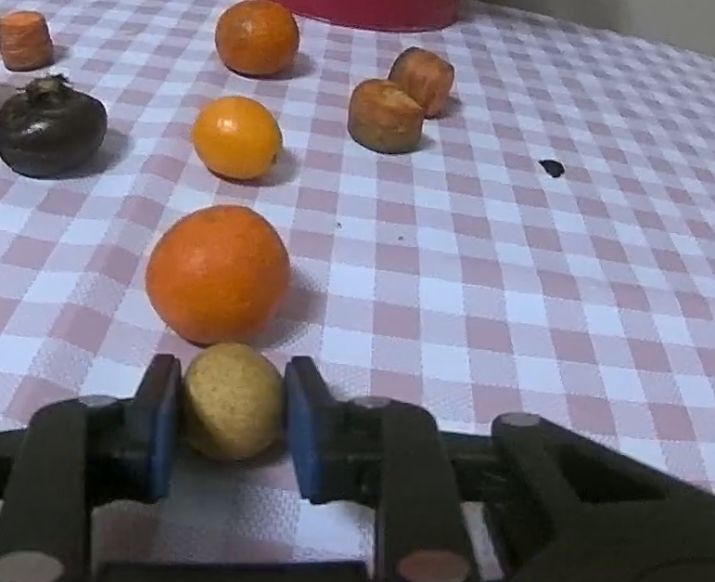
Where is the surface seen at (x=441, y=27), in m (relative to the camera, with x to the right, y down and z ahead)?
(0.062, -0.175, 0.443)

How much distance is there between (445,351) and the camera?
209mm

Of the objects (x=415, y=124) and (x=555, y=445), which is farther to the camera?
(x=415, y=124)

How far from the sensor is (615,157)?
0.339m

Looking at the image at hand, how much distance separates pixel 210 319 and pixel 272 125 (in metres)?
0.099

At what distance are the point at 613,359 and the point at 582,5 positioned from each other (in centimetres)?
43.9

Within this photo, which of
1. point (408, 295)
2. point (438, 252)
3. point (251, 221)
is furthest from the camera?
point (438, 252)

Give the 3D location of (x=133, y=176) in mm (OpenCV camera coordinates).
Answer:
(-84, -42, 247)

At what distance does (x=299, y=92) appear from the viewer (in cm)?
32.9

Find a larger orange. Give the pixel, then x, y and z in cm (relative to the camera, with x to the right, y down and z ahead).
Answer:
(218,287), at (-3.6, -0.1, 17.5)

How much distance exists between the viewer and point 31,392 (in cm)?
16.1

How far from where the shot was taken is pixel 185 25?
374 mm

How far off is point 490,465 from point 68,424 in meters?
0.059

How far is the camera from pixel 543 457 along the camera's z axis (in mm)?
88

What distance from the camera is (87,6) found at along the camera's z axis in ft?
1.240

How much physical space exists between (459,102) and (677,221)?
0.130m

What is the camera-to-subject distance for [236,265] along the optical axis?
176 mm

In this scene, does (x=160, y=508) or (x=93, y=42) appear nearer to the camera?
(x=160, y=508)

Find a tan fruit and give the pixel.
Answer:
[229, 400]
